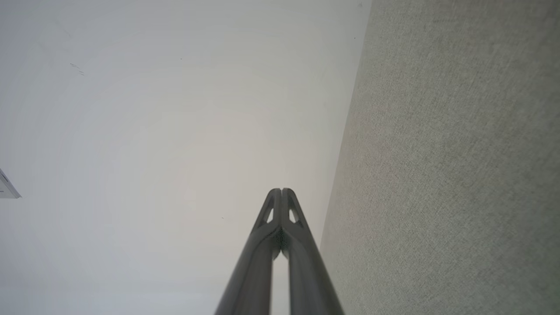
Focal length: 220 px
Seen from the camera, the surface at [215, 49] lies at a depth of 51.3 cm.
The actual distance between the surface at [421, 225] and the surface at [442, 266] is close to 3.2 cm.
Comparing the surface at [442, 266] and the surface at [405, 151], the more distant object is the surface at [405, 151].
